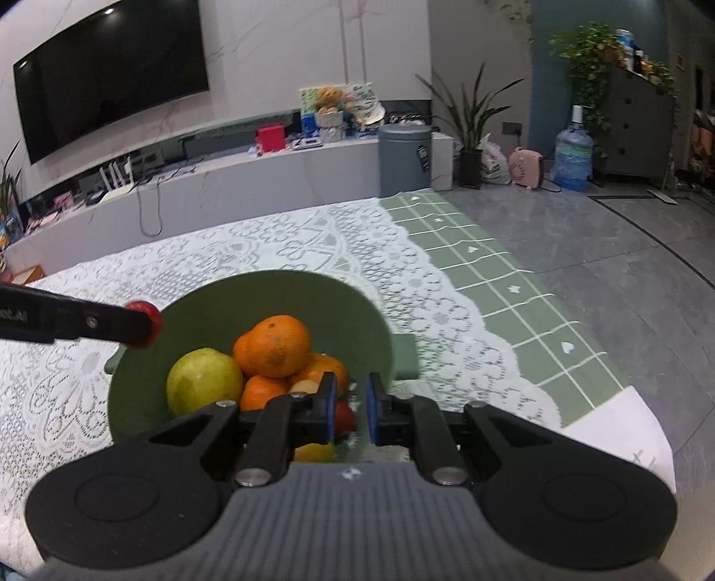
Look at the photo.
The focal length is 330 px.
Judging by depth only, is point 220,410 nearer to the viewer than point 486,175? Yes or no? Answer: yes
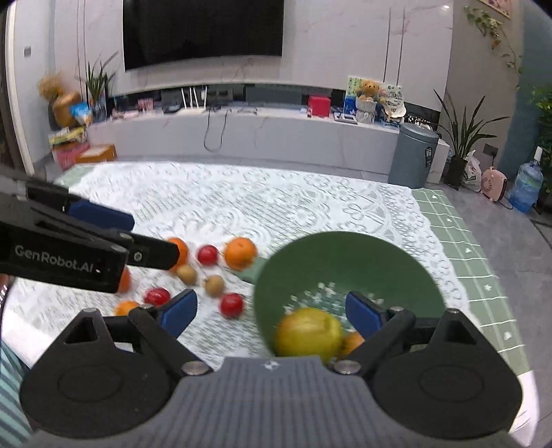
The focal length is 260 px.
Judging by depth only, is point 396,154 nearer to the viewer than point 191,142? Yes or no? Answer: yes
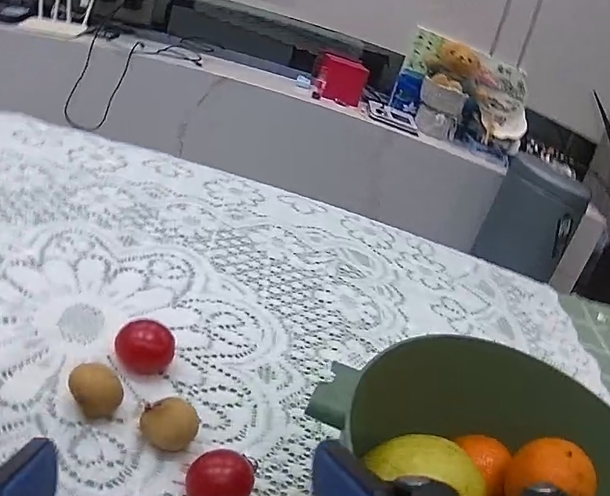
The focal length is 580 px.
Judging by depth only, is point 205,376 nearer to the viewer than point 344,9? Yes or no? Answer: yes
